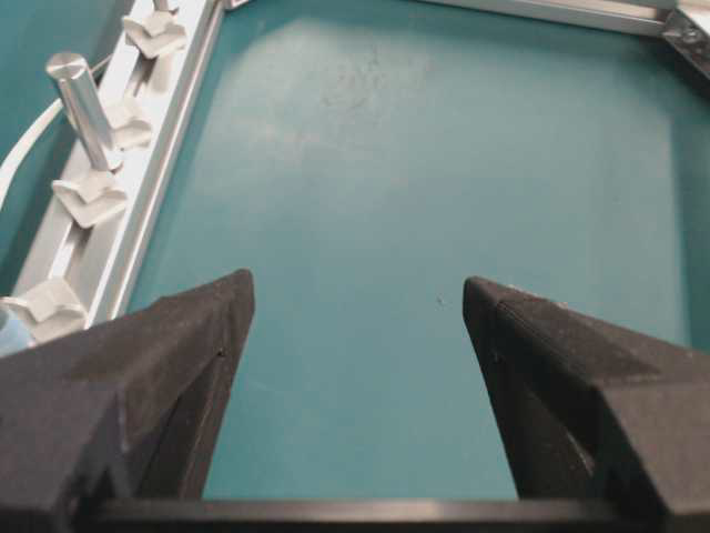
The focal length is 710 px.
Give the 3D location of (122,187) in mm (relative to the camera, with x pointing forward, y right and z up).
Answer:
(262, -82, 28)

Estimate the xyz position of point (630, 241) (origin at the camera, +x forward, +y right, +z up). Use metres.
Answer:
(0.308, 0.126, 0.009)

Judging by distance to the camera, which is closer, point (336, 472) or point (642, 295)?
point (336, 472)

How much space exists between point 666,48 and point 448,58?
0.116 m

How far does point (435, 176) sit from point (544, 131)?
60mm

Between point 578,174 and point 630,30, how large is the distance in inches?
3.84

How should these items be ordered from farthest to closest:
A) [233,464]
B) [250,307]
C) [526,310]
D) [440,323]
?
1. [440,323]
2. [233,464]
3. [250,307]
4. [526,310]

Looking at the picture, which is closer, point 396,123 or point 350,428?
point 350,428

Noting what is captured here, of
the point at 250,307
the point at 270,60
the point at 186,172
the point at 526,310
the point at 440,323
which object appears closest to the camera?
the point at 526,310

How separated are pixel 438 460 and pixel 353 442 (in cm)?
3.2

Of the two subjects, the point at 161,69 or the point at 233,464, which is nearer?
the point at 233,464

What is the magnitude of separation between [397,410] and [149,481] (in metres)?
0.157

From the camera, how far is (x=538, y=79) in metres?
0.347

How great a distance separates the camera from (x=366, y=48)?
35.0 centimetres

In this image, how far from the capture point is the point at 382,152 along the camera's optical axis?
0.321 metres

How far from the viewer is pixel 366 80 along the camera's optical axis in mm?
340

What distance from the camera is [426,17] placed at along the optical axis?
36.2 cm

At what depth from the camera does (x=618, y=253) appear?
30.4cm

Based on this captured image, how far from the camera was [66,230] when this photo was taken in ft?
0.848

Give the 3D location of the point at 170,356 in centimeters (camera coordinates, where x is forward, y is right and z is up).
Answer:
(10.7, -2.6, -1.4)

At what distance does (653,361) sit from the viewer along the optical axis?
0.339 feet

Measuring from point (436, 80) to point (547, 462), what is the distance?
0.251m

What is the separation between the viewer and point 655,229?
31.1 cm
